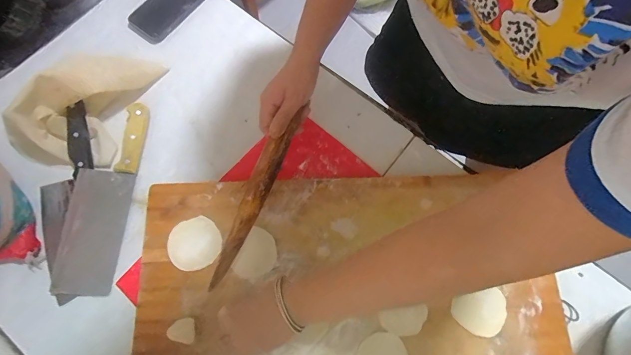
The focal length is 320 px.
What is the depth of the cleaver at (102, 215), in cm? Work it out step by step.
Edges: (133, 103), (88, 297)
Actual size ≈ 29.7 cm
Size in the image = sqrt((133 - 88)^2 + (297 - 103)^2) = 199 px
Distance from the camera = focal length * actual size / size in the image = 320 * 29.7 / 199 = 47.8 cm
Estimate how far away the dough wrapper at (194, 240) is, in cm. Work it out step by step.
Edges: (196, 216), (196, 270)
Actual size ≈ 7.5 cm
Size in the image = 270 - 216 = 54 px
Distance from the camera = focal length * actual size / size in the image = 320 * 7.5 / 54 = 44.4 cm
